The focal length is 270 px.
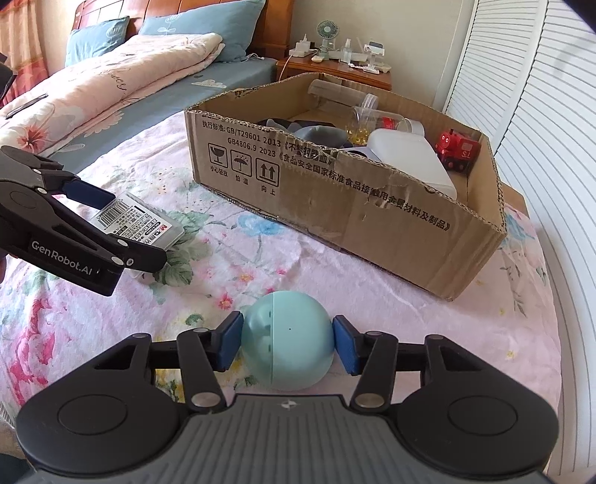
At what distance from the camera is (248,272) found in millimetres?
192

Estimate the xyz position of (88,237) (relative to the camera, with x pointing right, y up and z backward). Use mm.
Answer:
(-105, 10, -118)

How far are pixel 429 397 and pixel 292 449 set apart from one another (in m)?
0.034

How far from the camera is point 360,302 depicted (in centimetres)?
18.5

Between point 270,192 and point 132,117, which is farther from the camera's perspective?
point 132,117

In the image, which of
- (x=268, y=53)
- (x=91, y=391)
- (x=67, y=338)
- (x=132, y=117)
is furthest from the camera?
(x=268, y=53)

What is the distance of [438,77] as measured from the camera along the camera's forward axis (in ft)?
3.500

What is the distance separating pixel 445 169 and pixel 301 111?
20.9cm

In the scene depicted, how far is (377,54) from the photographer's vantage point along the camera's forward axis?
0.909 meters

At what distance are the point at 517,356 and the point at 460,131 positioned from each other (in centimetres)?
28.3

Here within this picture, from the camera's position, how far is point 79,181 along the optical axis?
0.585 feet

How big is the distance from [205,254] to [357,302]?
115 millimetres

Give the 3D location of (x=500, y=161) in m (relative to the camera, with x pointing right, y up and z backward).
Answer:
(0.550, 0.246, -0.539)

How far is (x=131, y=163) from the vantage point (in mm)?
272

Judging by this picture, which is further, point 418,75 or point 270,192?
point 418,75

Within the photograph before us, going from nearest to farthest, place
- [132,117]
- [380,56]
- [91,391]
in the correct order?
[91,391] < [132,117] < [380,56]

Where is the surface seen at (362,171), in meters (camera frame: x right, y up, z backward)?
(0.043, 0.050, -0.155)

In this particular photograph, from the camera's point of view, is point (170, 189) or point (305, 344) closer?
point (305, 344)

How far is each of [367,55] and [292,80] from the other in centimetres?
109.2

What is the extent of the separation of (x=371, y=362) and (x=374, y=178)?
0.114m

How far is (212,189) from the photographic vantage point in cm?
24.3

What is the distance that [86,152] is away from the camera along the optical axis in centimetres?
45.0

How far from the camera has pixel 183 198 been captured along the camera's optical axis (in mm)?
239
